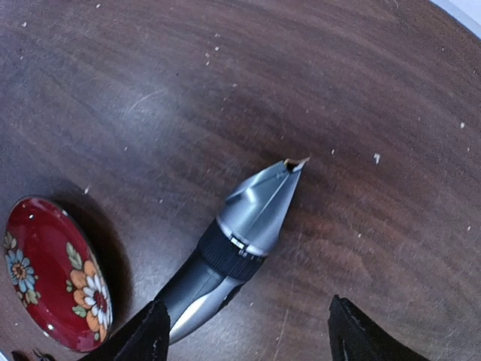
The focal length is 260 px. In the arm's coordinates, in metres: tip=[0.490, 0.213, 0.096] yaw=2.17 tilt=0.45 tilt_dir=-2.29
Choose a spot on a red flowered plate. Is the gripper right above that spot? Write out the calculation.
Red flowered plate: at (54, 270)
Going straight down, the gripper lands at: (257, 276)
Offset right in the picture ≈ -0.195 m
Offset up in the picture ≈ -0.028 m (as if seen from straight overhead; perspective puts the point's pixel above the landing spot)
Picture right, in the arm's axes = (cos(yaw), sin(yaw)) = (cos(2.17), sin(2.17)) = (-0.564, 0.826)
Picture up, in the arm's axes = (-sin(yaw), cos(yaw)) = (-0.826, -0.564)
Move = offset right · picture right + offset up · picture up = -0.195 · (-0.564, 0.826) + (-0.028) · (-0.826, -0.564) = (0.133, -0.145) m
Target = tip + move = (0.490, 0.213) + (0.133, -0.145) = (0.623, 0.068) m
Length of the move = √(0.133² + (-0.145)²) = 0.197 m
Lined up (within 0.02 m)? 0.197 ≥ 0.02, so no
